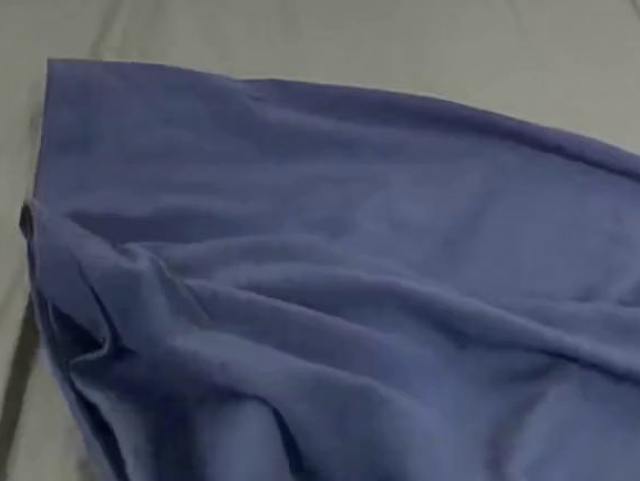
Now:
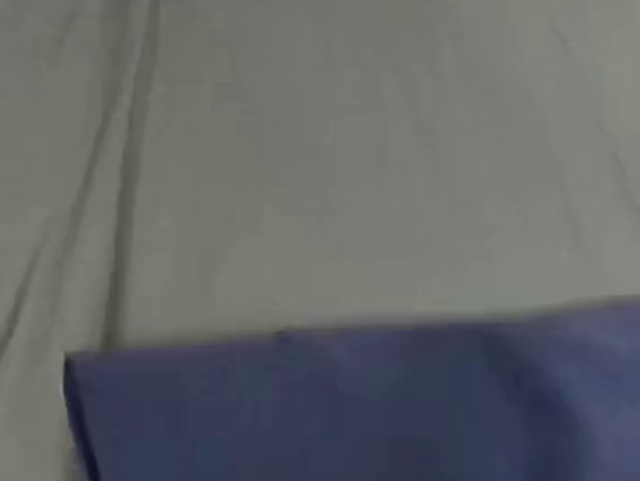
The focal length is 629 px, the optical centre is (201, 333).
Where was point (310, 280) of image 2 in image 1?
hidden
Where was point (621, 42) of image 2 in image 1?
[639, 147]
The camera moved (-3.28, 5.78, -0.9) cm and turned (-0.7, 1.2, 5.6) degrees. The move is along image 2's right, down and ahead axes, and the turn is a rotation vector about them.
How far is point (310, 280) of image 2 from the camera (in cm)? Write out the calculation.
Match in image 1: hidden, so can't triangulate
Estimated depth ≈ 21.0 cm
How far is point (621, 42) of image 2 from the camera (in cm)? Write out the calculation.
Match in image 1: (639, 147)
Lens distortion: too large to triangulate
Estimated depth ≈ 38.5 cm
